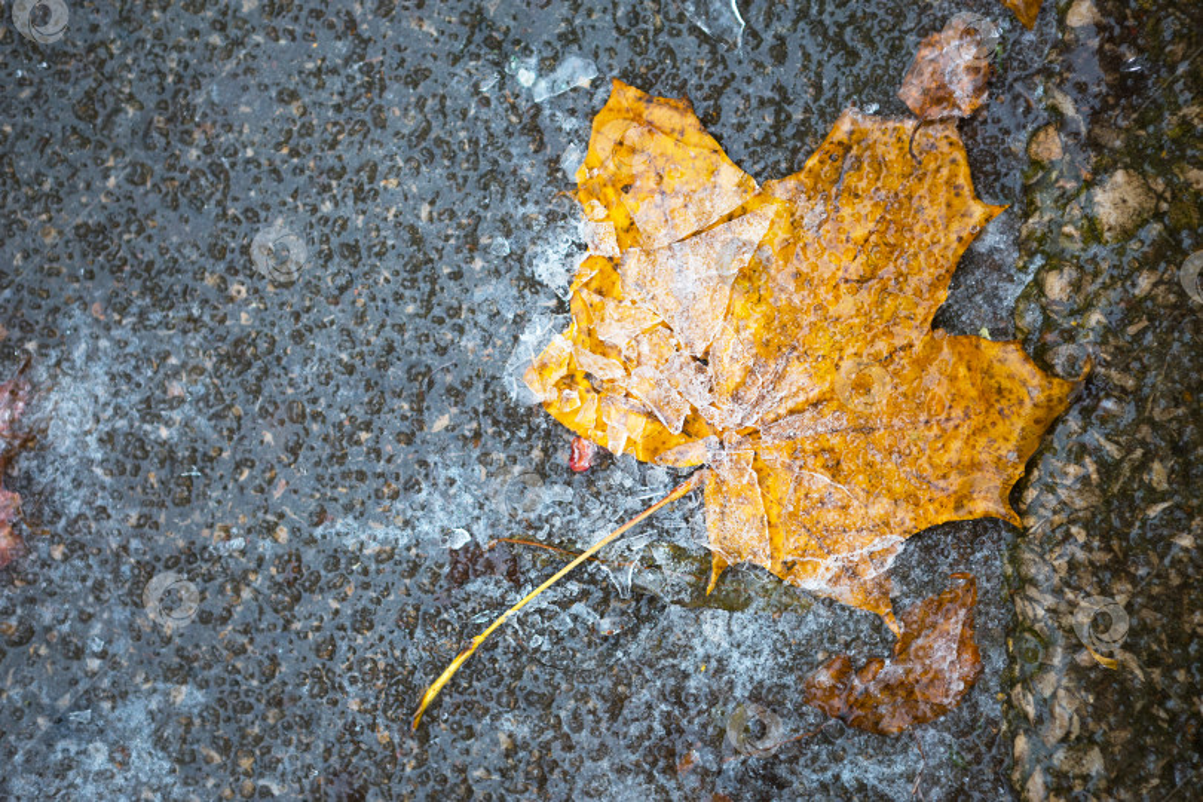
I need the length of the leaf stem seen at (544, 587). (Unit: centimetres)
8.3 cm
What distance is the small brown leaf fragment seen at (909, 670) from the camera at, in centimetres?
17.6 cm
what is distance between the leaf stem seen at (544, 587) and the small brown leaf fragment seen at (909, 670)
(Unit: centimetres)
8.2 cm
